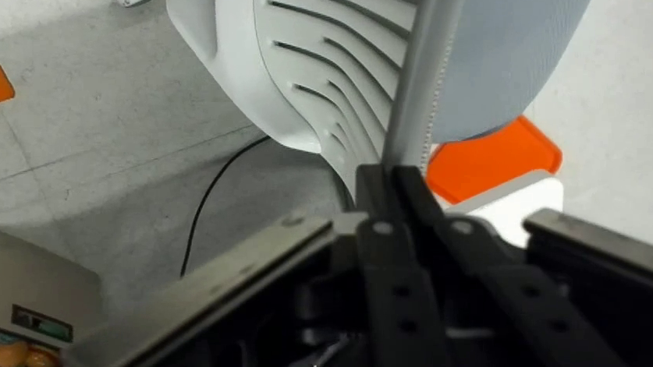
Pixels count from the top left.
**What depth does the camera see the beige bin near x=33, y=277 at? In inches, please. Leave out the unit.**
43.4

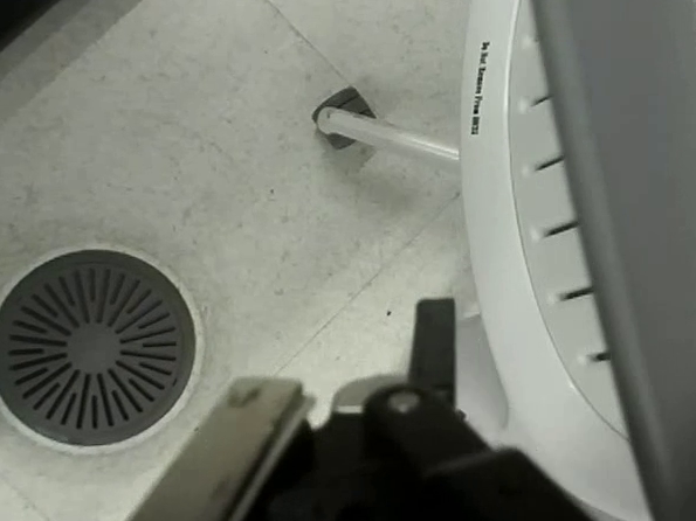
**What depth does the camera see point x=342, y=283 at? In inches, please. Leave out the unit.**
42.3

